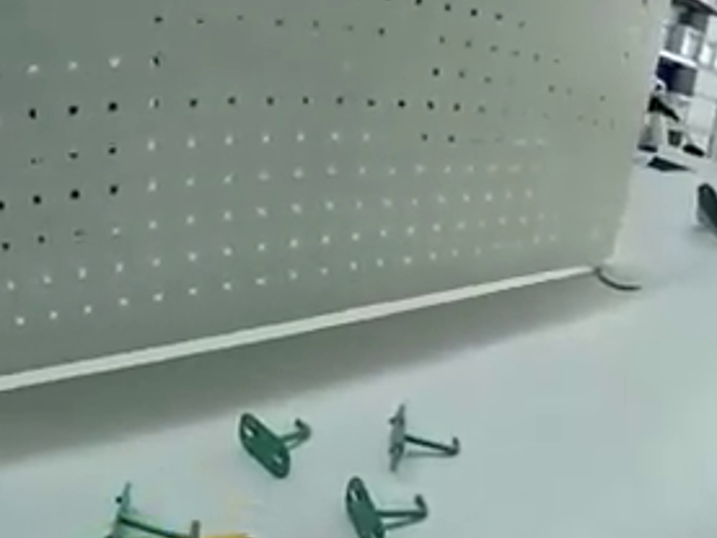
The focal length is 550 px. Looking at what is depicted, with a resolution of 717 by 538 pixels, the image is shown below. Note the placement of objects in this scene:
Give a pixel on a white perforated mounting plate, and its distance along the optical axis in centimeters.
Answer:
(239, 91), 33.5 centimeters

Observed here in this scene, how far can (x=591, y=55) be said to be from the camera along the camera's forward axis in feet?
1.509

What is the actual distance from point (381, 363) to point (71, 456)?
0.232 meters

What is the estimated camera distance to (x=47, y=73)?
0.889 feet

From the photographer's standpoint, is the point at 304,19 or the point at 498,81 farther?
the point at 498,81

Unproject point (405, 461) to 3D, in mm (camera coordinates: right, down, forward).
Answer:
(24, 113, 309)

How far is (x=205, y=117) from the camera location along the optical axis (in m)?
0.332

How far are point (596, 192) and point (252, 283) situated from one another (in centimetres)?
37.7

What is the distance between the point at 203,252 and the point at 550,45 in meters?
0.333

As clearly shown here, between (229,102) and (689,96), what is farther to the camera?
(689,96)

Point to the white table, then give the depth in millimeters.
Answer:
(524, 399), 370 millimeters

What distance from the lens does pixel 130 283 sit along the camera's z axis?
35.1 centimetres

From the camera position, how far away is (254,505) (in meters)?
0.271

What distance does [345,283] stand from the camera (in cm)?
44.0

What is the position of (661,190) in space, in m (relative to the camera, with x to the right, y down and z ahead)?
(0.671, -0.185, 1.086)

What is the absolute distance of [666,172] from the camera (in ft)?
4.270

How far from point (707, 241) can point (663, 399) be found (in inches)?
21.49

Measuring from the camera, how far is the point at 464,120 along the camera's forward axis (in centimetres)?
42.7

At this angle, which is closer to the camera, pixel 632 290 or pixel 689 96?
pixel 632 290
